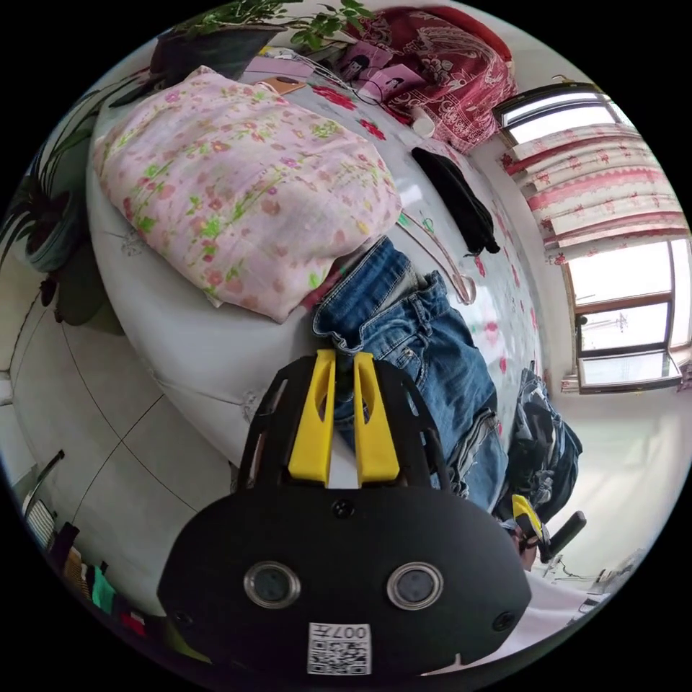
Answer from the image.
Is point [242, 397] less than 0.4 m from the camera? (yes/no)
Yes
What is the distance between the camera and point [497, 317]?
0.636 m
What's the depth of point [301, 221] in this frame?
0.149 m
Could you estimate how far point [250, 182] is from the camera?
0.125 m
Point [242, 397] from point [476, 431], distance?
0.534 m
